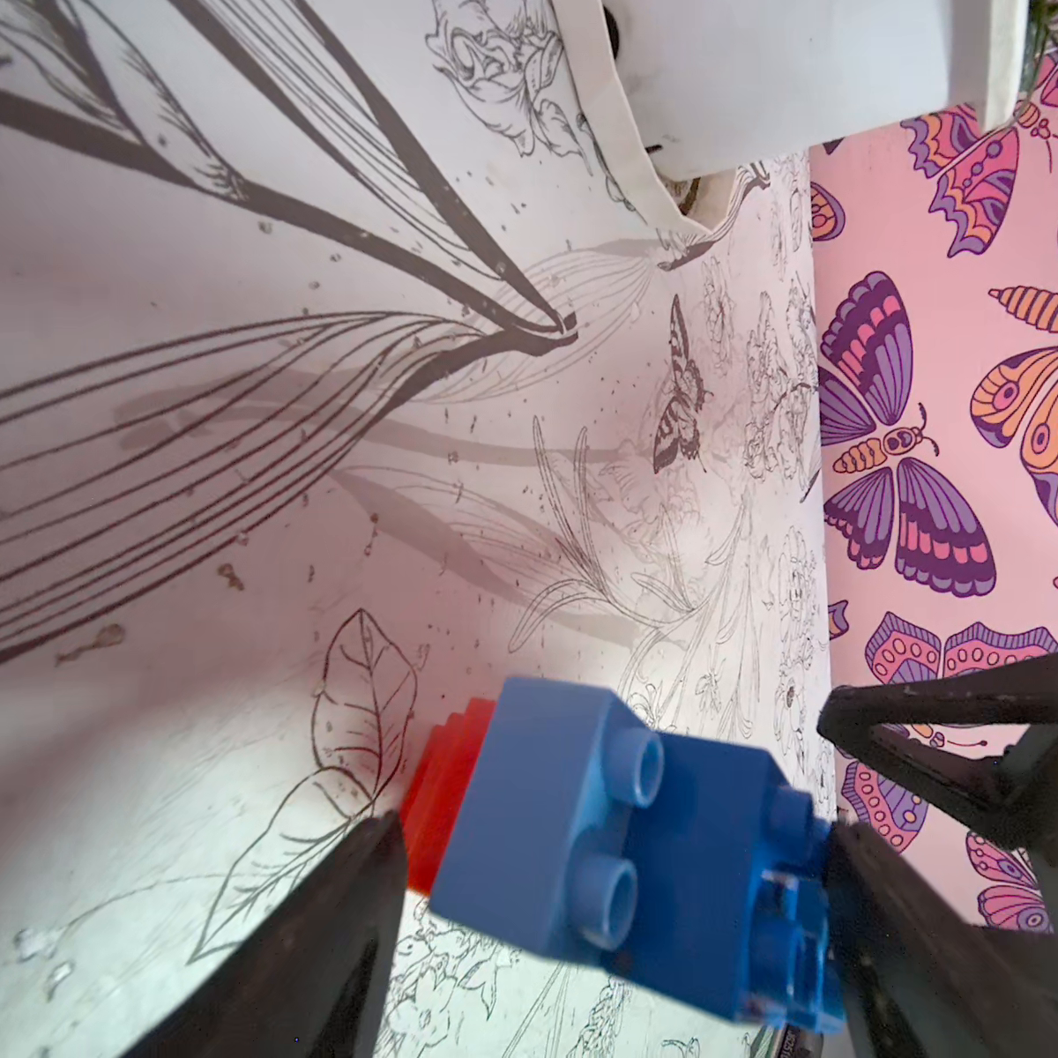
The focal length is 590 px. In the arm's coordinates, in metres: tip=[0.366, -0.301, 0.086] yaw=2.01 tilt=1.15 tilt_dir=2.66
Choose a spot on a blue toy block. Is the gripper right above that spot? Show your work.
Blue toy block: at (558, 825)
Spot straight below the gripper: (618, 855)
Offset right in the picture ≈ -0.020 m
Offset up in the picture ≈ 0.011 m
Picture right, in the arm's axes = (cos(yaw), sin(yaw)) = (cos(2.01), sin(2.01)) = (-0.425, 0.905)
Picture up, in the arm's axes = (-sin(yaw), cos(yaw)) = (-0.905, -0.425)
Move = offset right * picture right + offset up * picture up = -0.020 * (-0.425, 0.905) + 0.011 * (-0.905, -0.425) = (-0.001, -0.023) m
Target = tip + move = (0.366, -0.301) + (-0.001, -0.023) = (0.365, -0.324) m
Distance to move = sqrt((-0.001)^2 + (-0.023)^2) = 0.023 m
Lined up (within 0.02 m)? 0.023 >= 0.02, so no
